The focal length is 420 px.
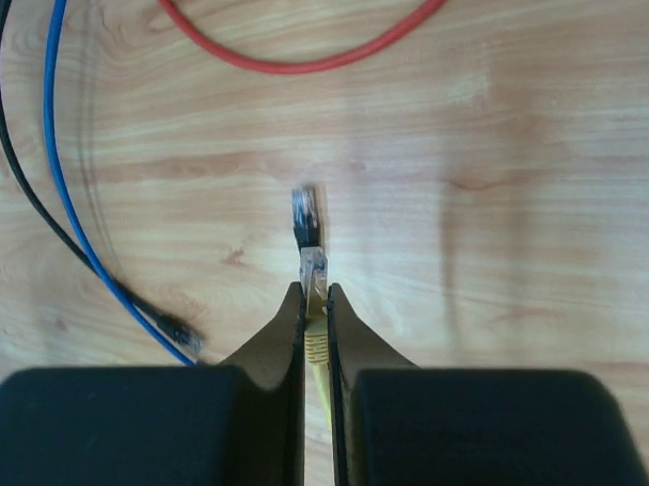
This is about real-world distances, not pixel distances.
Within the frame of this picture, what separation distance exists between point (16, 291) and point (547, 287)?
50.9 cm

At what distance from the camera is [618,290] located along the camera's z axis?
0.585 ft

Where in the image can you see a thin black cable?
(305,210)

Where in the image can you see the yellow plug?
(314, 268)

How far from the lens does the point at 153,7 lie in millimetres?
256

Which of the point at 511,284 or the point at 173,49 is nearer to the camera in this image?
the point at 511,284

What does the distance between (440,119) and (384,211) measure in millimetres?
54

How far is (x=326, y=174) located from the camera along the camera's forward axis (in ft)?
0.755

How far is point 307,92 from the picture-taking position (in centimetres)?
22.2

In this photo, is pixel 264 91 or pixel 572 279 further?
pixel 264 91

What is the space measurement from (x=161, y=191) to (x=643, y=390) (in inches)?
11.89

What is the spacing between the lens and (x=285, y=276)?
0.865 feet

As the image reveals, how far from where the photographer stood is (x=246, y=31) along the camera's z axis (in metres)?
0.229

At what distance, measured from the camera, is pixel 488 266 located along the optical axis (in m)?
0.202

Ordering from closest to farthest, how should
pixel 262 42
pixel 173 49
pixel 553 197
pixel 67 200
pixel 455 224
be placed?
pixel 553 197
pixel 455 224
pixel 262 42
pixel 173 49
pixel 67 200

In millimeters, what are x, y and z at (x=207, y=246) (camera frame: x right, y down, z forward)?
(-82, 3, 289)

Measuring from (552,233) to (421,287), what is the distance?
6.9 cm

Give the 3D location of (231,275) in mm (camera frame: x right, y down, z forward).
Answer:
(-65, 23, 286)

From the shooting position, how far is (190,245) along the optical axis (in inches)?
11.69
